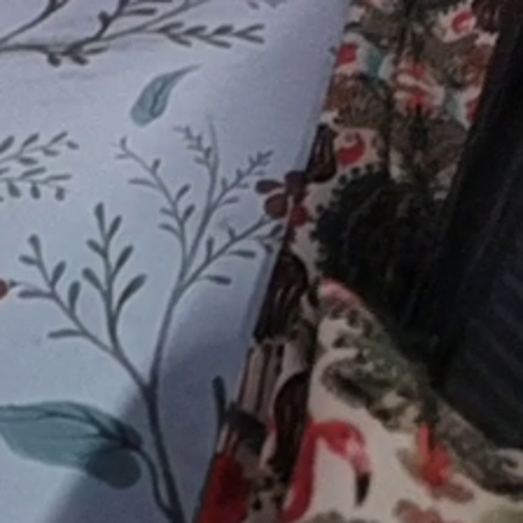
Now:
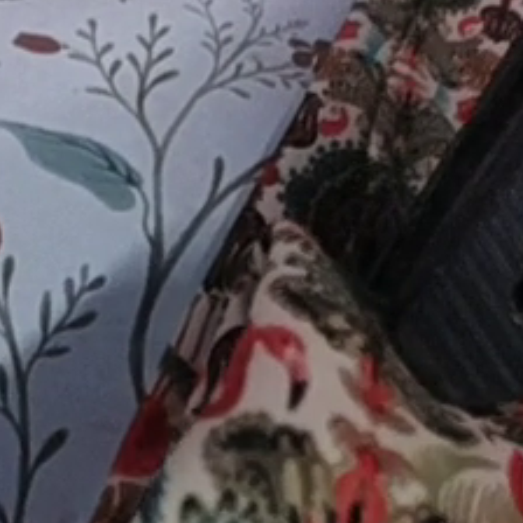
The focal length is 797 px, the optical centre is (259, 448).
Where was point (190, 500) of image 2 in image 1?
moved
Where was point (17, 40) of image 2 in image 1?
out of view
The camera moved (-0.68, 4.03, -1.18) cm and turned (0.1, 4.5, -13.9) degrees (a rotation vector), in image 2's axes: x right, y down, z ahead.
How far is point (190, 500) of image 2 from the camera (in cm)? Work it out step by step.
Match in image 1: it moved, so can't triangulate
Estimated depth ≈ 6.0 cm
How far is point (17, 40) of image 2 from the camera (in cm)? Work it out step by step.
Match in image 1: out of view, so can't triangulate
Estimated depth ≈ 13.8 cm
